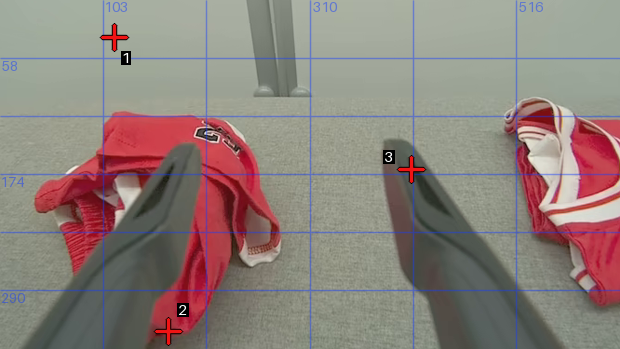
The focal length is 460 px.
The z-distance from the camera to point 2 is 0.247 m.
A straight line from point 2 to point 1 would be 0.725 m long.
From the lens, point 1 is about 0.816 m away.
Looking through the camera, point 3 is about 0.100 m away.
